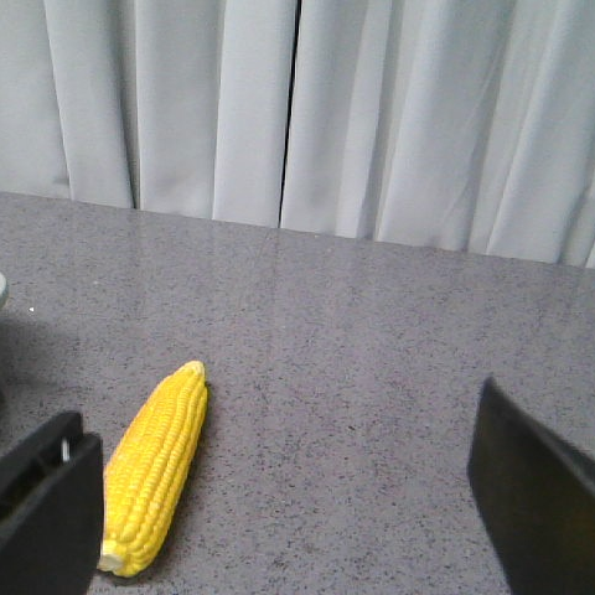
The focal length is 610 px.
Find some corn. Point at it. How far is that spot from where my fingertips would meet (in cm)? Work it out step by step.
Where the fingertips would meet: at (287, 450), depth: about 11.7 cm
Corn: at (149, 464), depth: about 37.5 cm
Forward = object depth - fingertip depth = 37.5 - 11.7 = 25.8 cm
Right of the fingertips: about -7.8 cm
Down from the fingertips: about 7.9 cm
Total distance = sqrt(forward^2 + right^2 + down^2) = sqrt(25.8^2 + (-7.8)^2 + 7.9^2) = 28.1 cm
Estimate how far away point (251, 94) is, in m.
0.717
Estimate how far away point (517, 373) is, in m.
0.561
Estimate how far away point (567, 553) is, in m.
0.082
